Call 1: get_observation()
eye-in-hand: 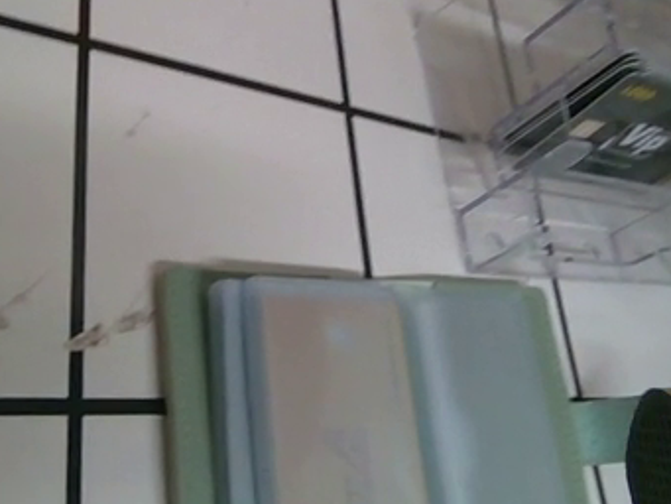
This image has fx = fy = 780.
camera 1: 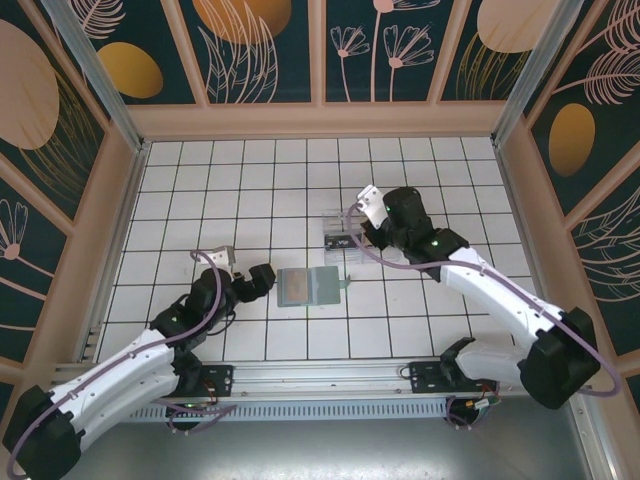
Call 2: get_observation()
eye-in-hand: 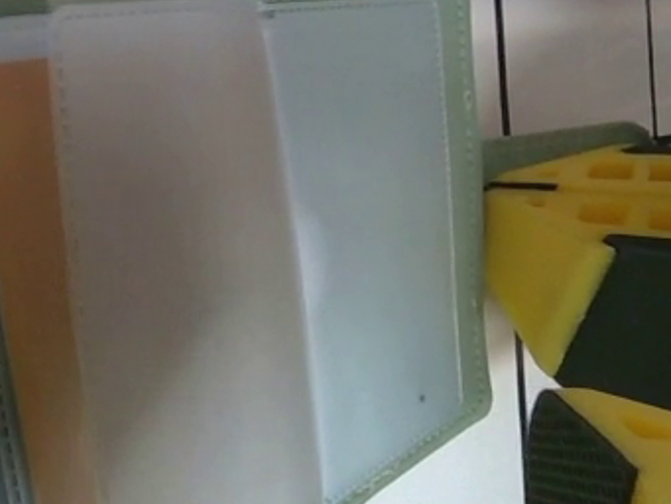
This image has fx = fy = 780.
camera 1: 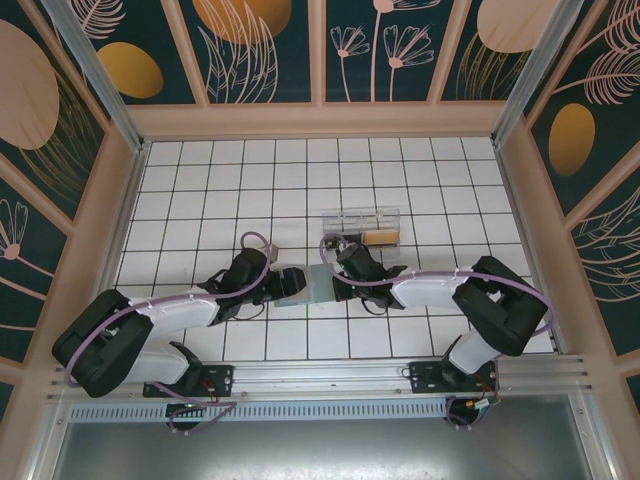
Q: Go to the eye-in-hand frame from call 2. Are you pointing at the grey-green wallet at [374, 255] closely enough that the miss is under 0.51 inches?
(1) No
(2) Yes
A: 1
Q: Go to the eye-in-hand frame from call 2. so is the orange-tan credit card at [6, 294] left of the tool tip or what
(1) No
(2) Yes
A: 2
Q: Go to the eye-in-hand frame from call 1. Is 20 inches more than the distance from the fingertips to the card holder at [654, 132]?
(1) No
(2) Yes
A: 2
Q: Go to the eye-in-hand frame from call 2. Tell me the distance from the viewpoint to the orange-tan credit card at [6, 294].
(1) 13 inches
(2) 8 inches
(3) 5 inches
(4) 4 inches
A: 4
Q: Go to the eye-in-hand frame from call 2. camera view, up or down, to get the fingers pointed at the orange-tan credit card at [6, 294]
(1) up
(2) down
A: 1
